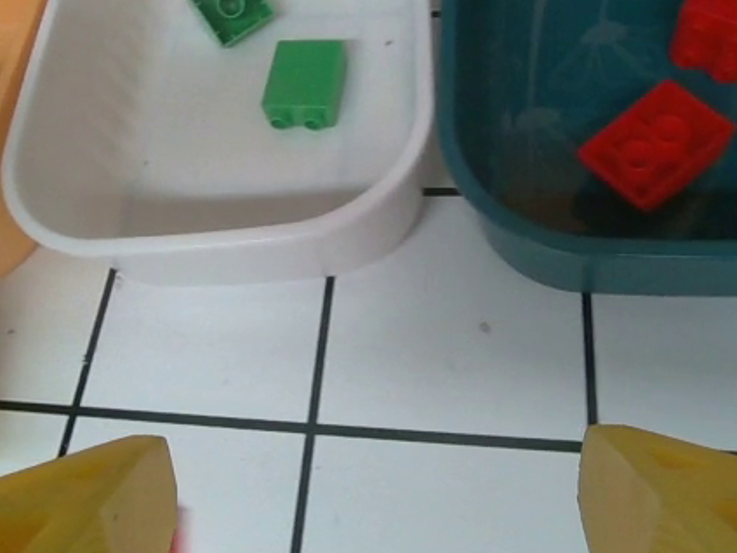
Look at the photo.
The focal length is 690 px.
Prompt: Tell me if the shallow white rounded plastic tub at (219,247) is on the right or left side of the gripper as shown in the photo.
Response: Left.

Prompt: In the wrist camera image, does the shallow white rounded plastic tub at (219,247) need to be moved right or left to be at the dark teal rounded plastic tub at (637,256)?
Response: Right.

